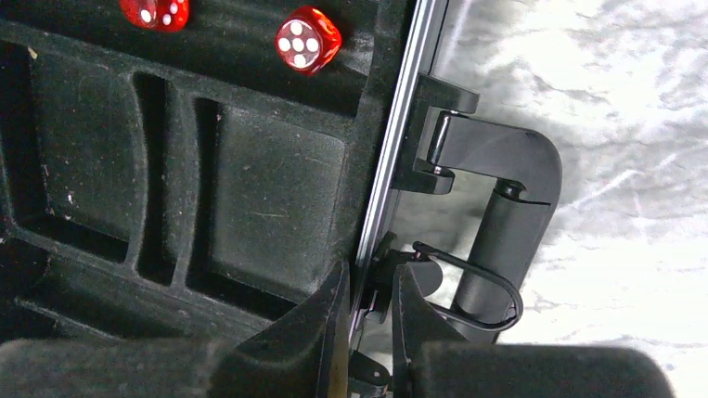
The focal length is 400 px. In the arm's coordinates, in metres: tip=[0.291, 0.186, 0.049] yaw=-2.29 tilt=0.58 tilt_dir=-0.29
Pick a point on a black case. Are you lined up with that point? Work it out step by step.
Black case: pixel (184, 157)
Where the gripper would land: (400, 231)
Offset right in the image ~ -0.101 m
Offset up in the image ~ 0.033 m
Image right, in the arm's axes = (cos(yaw), sin(yaw)) = (cos(-2.29), sin(-2.29)) = (-0.659, -0.752)
Image up, in the arm's axes = (-sin(yaw), cos(yaw)) = (0.752, -0.659)
Move = offset right * image right + offset up * image up = -0.101 * (-0.659, -0.752) + 0.033 * (0.752, -0.659) = (0.091, 0.054) m
Goal = tip + move = (0.291, 0.186) + (0.091, 0.054) = (0.382, 0.240) m
Distance to move = sqrt(0.091**2 + 0.054**2) = 0.106 m
Lined up (within 0.02 m)? 0.106 >= 0.02, so no
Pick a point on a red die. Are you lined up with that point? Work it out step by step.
Red die: pixel (307, 36)
Where the gripper would land: (400, 231)
Offset right in the image ~ -0.030 m
Offset up in the image ~ 0.081 m
Image right, in the arm's axes = (cos(yaw), sin(yaw)) = (cos(-2.29), sin(-2.29)) = (-0.659, -0.752)
Image up, in the arm's axes = (-sin(yaw), cos(yaw)) = (0.752, -0.659)
Move = offset right * image right + offset up * image up = -0.030 * (-0.659, -0.752) + 0.081 * (0.752, -0.659) = (0.081, -0.031) m
Goal = tip + move = (0.291, 0.186) + (0.081, -0.031) = (0.372, 0.155) m
Distance to move = sqrt(0.081**2 + (-0.031)**2) = 0.087 m
Lined up (within 0.02 m)? 0.087 >= 0.02, so no
